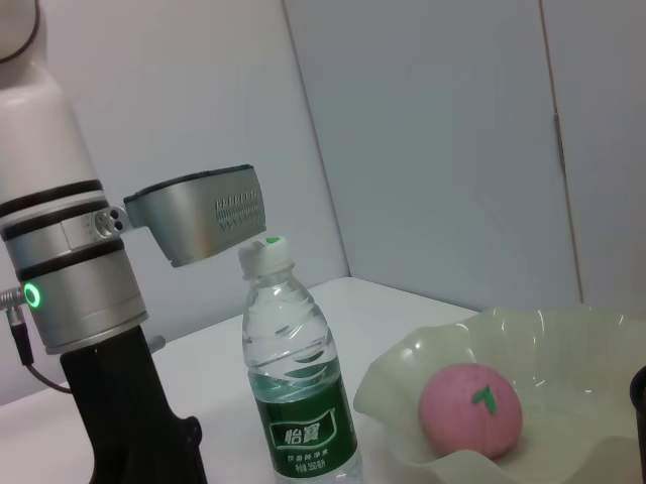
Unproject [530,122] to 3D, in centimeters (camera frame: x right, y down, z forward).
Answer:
(17.4, -10.5, 53.3)

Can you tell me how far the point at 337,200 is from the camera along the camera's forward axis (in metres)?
0.868

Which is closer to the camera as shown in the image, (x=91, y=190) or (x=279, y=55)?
(x=91, y=190)

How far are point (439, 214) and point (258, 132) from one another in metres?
0.299

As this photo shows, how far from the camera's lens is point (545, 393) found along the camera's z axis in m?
0.469

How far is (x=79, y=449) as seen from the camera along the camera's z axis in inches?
22.05

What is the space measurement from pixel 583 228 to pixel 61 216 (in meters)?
0.407

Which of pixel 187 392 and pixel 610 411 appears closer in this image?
pixel 610 411

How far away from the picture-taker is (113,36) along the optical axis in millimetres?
761

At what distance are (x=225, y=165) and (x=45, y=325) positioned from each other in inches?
21.54

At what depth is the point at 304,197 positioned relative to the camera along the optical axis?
0.874 meters

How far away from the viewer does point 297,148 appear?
0.863 metres

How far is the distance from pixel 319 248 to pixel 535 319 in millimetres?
438

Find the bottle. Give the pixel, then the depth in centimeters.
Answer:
(298, 383), 38.3 centimeters

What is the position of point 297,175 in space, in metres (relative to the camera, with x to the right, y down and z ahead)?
(-0.046, -0.096, 0.867)

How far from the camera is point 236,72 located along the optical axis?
32.28 inches

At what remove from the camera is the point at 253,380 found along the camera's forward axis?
0.397m

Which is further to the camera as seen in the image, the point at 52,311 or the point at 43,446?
the point at 43,446
